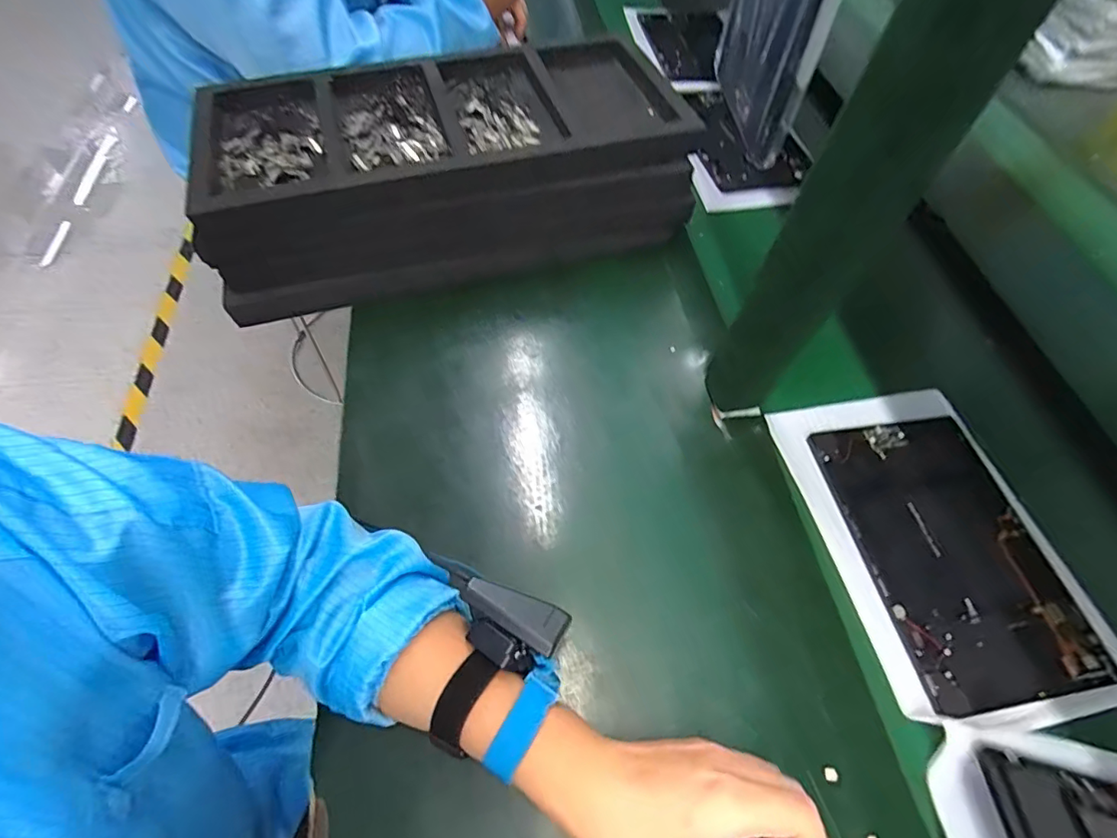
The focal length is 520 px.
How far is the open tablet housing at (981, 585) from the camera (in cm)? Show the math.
Edges: (899, 422), (1031, 702)
Actual span ≈ 26.2 cm
Span in pixels = √((1031 - 899)² + (702 - 422)²) = 310 px
Depth = focal length × actual span / span in pixels = 520 × 26.2 / 310 = 43.9 cm
